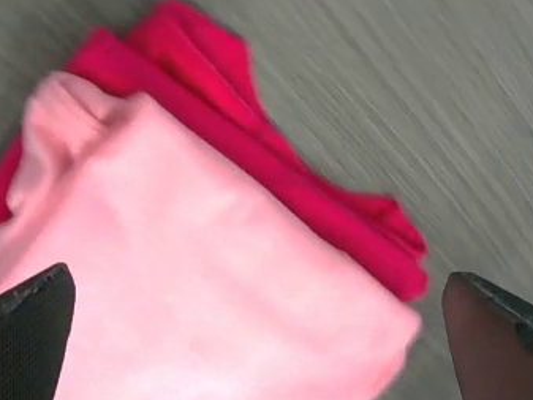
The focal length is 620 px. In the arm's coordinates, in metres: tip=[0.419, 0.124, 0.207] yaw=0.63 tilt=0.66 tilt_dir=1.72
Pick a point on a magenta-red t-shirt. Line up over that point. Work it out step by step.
Magenta-red t-shirt: at (231, 90)
Spot straight below the gripper: (158, 156)
Error right in the picture ≈ 0.042 m
Error up in the picture ≈ 0.024 m
Picture right, in the arm's axes = (cos(yaw), sin(yaw)) = (cos(0.63), sin(0.63)) = (0.808, 0.589)
Picture up, in the arm's axes = (-sin(yaw), cos(yaw)) = (-0.589, 0.808)
Move = error right * picture right + error up * picture up = 0.042 * (0.808, 0.589) + 0.024 * (-0.589, 0.808) = (0.020, 0.044) m
New position = tip + move = (0.419, 0.124) + (0.020, 0.044) = (0.439, 0.168) m
Distance to move = sqrt(0.020^2 + 0.044^2) = 0.048 m
Lined up before moving (within 0.02 m)? 0.048 >= 0.02, so no
